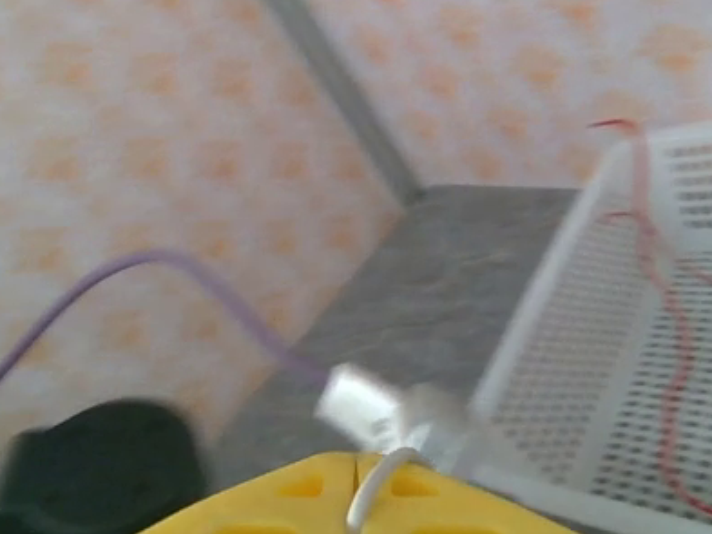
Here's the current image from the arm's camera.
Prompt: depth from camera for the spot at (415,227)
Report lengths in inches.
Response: The camera is 35.8 in from the spot at (415,227).

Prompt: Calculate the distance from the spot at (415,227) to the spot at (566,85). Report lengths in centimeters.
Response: They're about 29.0 cm apart.

